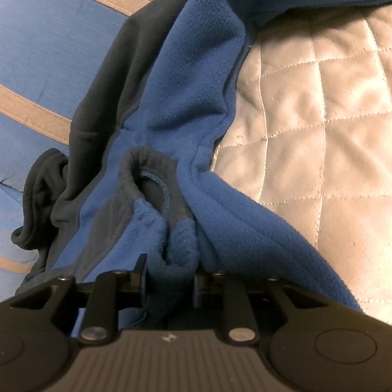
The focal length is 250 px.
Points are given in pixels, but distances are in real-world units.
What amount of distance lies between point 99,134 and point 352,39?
0.278 m

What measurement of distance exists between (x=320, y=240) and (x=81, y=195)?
31.5 centimetres

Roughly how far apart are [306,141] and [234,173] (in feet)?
0.174

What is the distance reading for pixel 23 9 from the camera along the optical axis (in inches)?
8.38

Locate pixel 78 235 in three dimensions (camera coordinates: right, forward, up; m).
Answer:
(-0.177, 0.350, -0.060)

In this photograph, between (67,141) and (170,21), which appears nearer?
(170,21)

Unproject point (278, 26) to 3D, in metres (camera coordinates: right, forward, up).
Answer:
(0.069, 0.158, 0.132)

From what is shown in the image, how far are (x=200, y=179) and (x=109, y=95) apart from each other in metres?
0.184

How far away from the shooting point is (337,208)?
0.112m

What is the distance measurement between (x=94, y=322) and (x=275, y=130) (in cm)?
14.1

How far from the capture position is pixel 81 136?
0.889 feet

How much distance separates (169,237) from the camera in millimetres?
134

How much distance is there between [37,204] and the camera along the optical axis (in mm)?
354

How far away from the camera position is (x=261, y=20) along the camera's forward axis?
0.499ft

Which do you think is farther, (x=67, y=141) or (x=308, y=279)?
(x=67, y=141)

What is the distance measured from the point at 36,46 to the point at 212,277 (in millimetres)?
369

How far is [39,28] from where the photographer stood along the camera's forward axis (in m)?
0.241

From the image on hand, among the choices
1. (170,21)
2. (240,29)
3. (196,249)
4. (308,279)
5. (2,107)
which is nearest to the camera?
(308,279)

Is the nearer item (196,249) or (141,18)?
(196,249)

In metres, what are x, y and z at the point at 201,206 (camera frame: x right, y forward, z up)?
(0.003, 0.130, -0.005)

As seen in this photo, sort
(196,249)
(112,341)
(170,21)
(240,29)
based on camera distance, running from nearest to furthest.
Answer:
(112,341), (196,249), (240,29), (170,21)

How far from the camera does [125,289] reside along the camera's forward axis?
8.8 centimetres

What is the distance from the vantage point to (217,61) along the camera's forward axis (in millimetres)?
163
